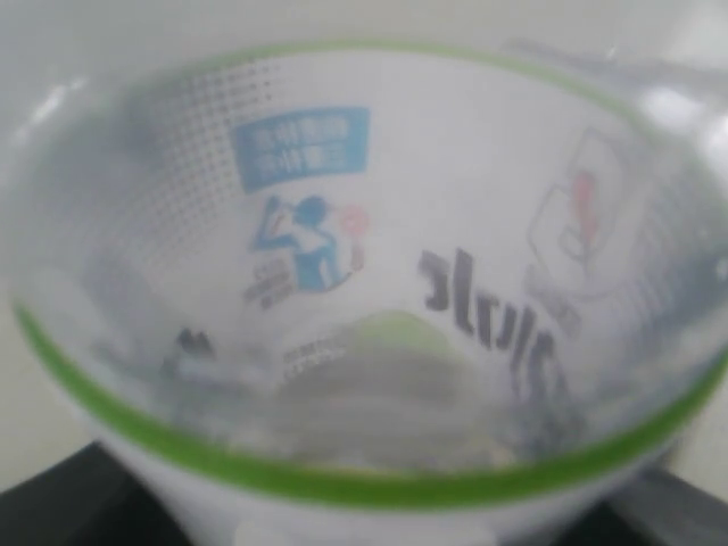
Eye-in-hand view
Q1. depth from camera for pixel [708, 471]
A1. ~16.8 cm

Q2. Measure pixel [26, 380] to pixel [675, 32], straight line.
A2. ~43.9 cm

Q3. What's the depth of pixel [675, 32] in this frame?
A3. ~39.0 cm

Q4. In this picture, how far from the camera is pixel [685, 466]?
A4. ~17.1 cm

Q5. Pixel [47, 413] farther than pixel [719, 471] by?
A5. ~5.7 cm

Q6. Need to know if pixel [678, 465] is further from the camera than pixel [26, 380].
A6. no

